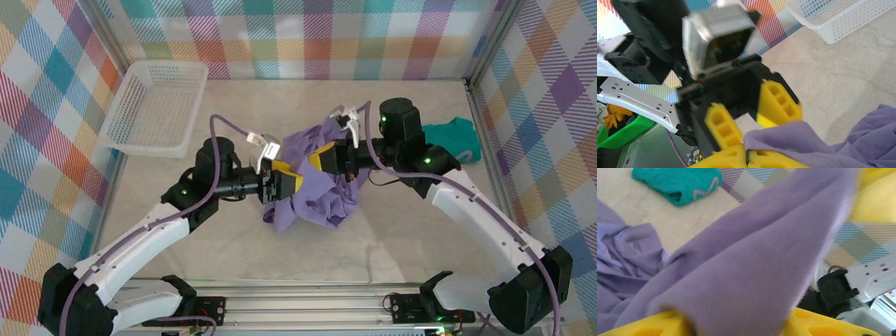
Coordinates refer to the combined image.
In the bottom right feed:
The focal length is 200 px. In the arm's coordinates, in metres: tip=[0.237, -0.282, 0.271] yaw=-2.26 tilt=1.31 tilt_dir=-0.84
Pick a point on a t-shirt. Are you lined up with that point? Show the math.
T-shirt: pixel (746, 271)
Where the gripper would land if it went straight down: (735, 316)
Error right in the image: about -0.011 m (as if seen from straight overhead; perspective puts the point's pixel right of the landing spot)
Error up in the image: about 0.002 m
Image right, in the arm's axes = (cos(yaw), sin(yaw)) = (cos(-2.26), sin(-2.26)) = (-0.636, -0.772)
Image up, in the arm's axes = (-sin(yaw), cos(yaw)) = (0.772, -0.636)
Move = error right * image right + error up * image up = -0.011 * (-0.636, -0.772) + 0.002 * (0.772, -0.636) = (0.009, 0.007) m
New position = tip + move = (0.237, -0.282) + (0.009, 0.007) = (0.246, -0.275) m
Length of the move = sqrt(0.009^2 + 0.007^2) = 0.011 m
Lined up (within 0.02 m)? 0.011 < 0.02, so yes
